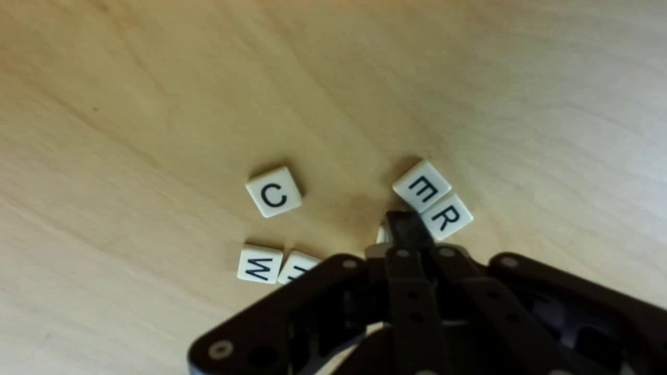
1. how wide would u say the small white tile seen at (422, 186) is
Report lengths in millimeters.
Best guess: 19 mm.
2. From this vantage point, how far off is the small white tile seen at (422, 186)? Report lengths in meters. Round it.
It's 0.16 m away.
